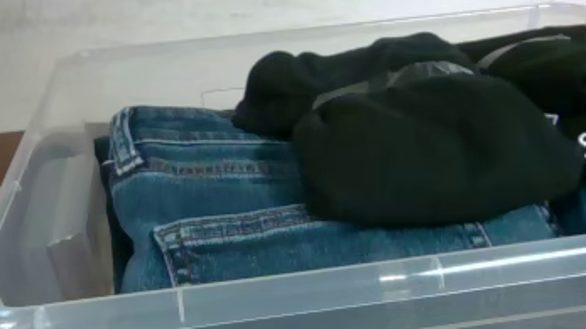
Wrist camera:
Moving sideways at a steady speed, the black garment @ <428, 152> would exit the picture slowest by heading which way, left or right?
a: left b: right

a

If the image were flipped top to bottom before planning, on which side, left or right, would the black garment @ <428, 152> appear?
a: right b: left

a

